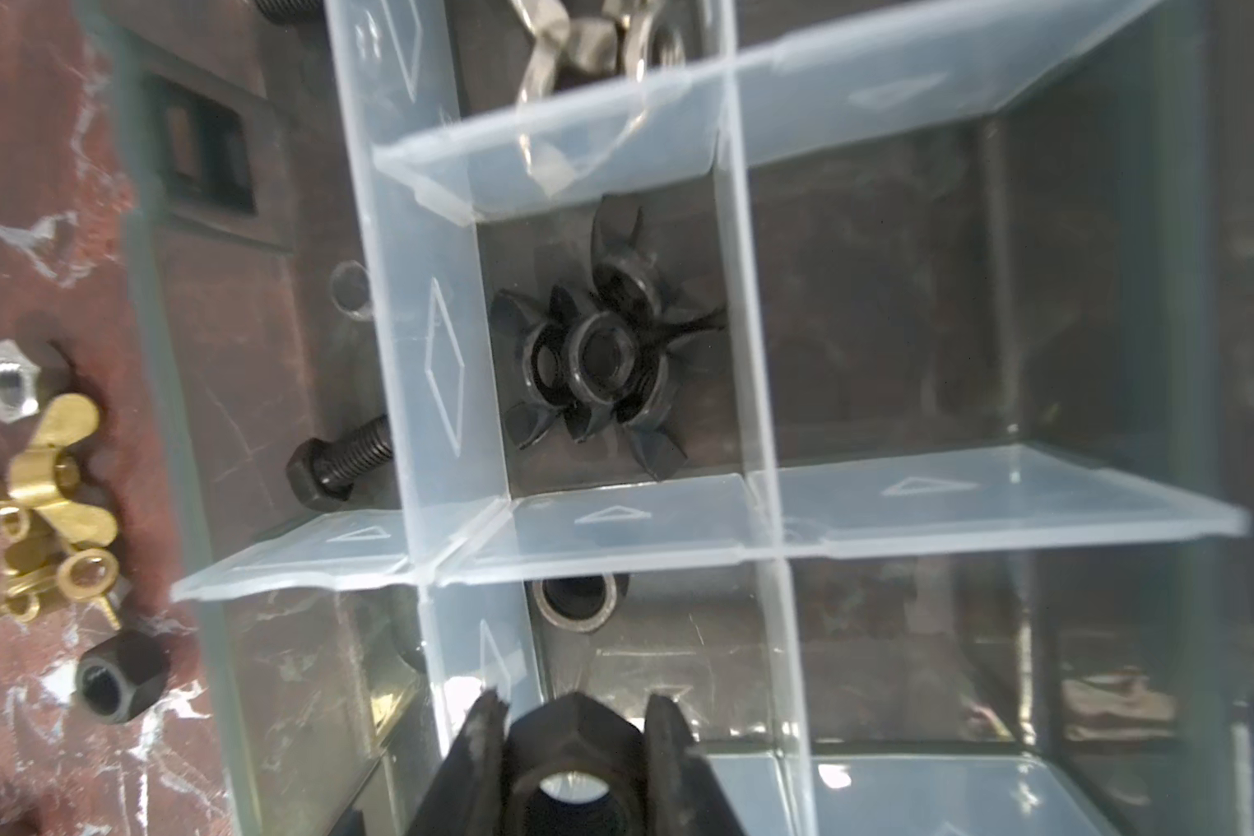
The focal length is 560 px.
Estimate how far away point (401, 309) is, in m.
0.105
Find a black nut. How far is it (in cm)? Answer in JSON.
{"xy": [123, 671], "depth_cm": 18.3}
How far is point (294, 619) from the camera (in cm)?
15.3
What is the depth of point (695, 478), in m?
0.148
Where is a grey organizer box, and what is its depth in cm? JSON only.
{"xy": [935, 822], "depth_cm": 12.5}
